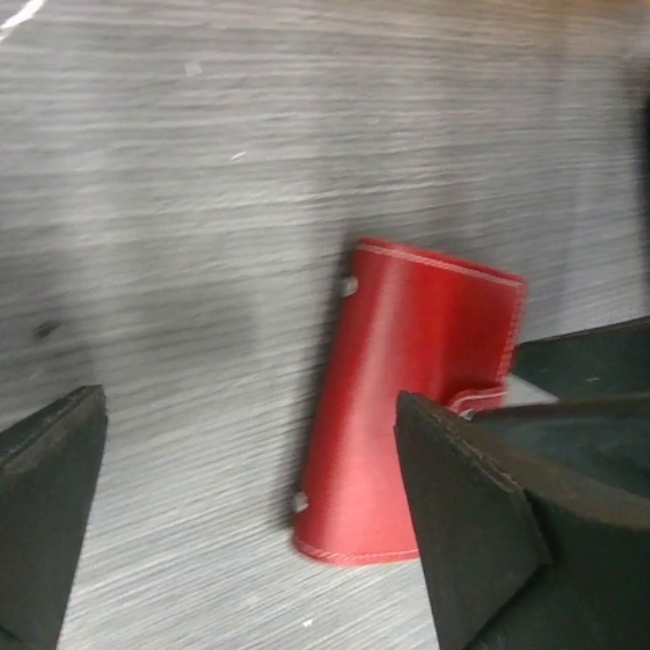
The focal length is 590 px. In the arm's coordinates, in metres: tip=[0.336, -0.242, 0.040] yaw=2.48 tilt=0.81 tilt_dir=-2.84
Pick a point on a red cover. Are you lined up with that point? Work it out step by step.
Red cover: pixel (432, 305)
Spot straight below the gripper: (202, 372)
Gap right in the image: about 0.071 m
Gap up in the image: about 0.017 m
Image right, in the arm's axes = (cos(yaw), sin(yaw)) = (cos(2.48), sin(2.48)) = (-0.789, 0.614)
Image up, in the arm's axes = (-sin(yaw), cos(yaw)) = (-0.614, -0.789)
Move = gap right * image right + gap up * image up = 0.071 * (-0.789, 0.614) + 0.017 * (-0.614, -0.789) = (-0.066, 0.030) m
New position = tip + move = (0.336, -0.242) + (-0.066, 0.030) = (0.270, -0.212) m
Distance to move = sqrt((-0.066)^2 + 0.030^2) = 0.072 m
Lined up (within 0.02 m)? 0.072 >= 0.02, so no
